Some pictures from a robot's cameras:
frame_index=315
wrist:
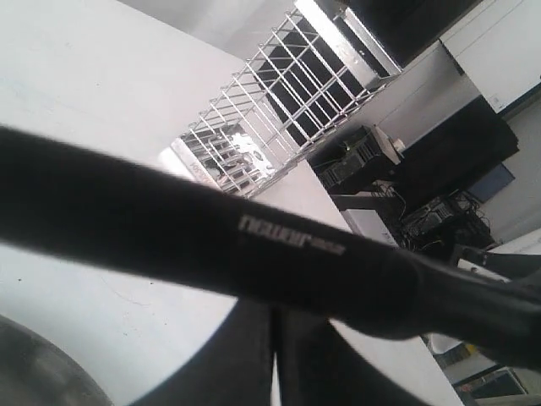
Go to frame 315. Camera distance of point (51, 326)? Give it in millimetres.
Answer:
231
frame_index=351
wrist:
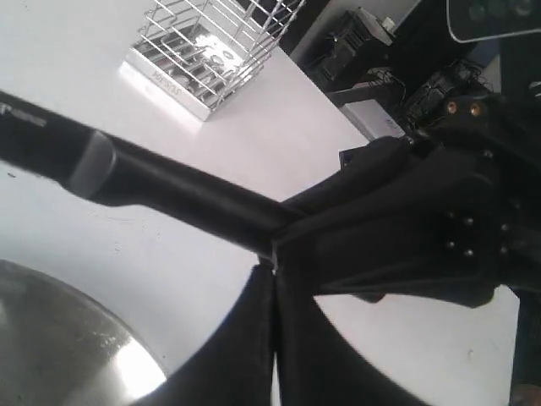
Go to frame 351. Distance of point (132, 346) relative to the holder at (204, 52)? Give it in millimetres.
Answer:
356
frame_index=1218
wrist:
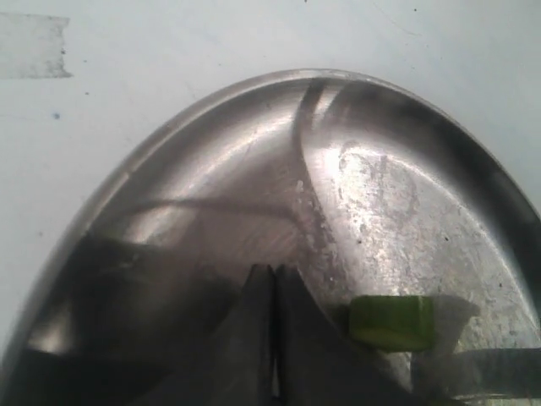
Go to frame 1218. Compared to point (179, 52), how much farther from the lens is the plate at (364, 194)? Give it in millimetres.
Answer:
25
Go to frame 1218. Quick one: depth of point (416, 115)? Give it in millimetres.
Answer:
176
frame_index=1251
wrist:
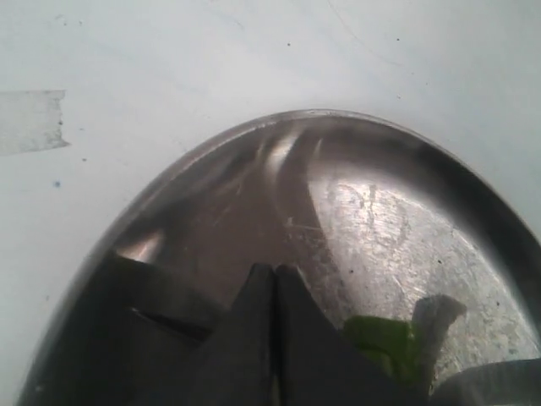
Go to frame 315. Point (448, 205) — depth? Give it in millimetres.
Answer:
3217
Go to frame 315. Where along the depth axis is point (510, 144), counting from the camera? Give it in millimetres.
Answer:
3000
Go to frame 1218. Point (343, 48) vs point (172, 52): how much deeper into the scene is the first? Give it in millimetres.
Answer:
50
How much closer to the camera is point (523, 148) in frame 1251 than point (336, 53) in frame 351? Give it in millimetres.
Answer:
1967
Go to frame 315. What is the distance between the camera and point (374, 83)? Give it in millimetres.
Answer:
334
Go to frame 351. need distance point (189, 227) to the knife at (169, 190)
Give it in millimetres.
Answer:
178
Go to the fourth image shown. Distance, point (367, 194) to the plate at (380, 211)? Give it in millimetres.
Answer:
9
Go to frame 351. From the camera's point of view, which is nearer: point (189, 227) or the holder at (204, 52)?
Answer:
point (189, 227)
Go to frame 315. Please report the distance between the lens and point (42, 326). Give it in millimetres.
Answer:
228
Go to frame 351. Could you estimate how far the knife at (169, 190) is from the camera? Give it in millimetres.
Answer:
127
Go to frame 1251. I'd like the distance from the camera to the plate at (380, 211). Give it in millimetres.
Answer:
171
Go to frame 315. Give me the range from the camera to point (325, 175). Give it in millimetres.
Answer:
2386
